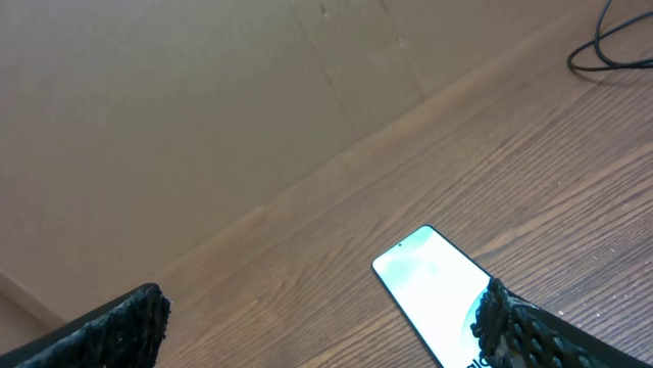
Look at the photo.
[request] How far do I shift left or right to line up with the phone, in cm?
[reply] Right by 9.3 centimetres.
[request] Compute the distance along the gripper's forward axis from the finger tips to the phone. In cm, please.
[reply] 15.1 centimetres.
